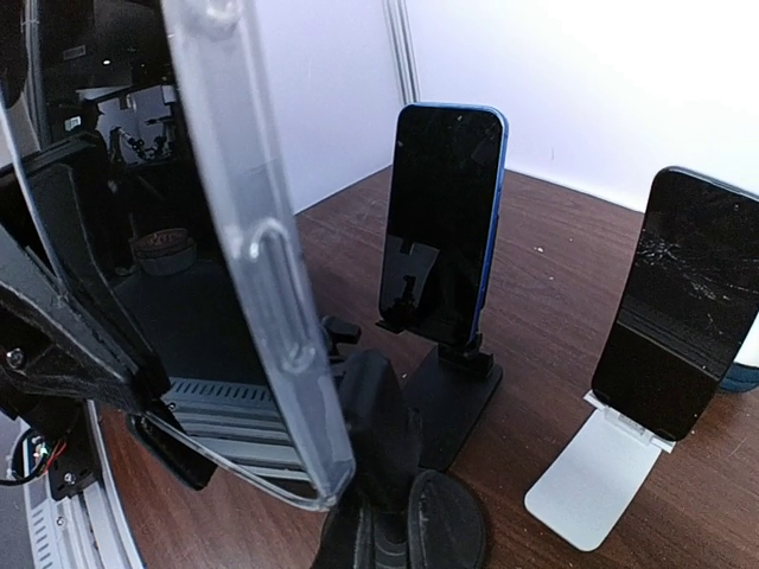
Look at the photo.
- I wonder which is closer to the gripper fingertips, the white folding stand at (586, 491) or the phone at (448, 159).
Options: the phone | the white folding stand
- the phone
